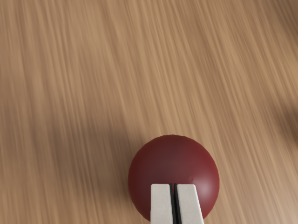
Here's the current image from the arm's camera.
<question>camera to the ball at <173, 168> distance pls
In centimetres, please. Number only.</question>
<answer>12.7</answer>
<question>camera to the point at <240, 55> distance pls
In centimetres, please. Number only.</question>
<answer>22.9</answer>
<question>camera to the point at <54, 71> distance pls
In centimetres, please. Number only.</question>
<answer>18.2</answer>
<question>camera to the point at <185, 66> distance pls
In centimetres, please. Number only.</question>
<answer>21.1</answer>
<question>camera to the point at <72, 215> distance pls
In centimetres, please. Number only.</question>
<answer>15.9</answer>
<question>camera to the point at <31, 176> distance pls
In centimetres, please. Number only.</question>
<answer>15.9</answer>
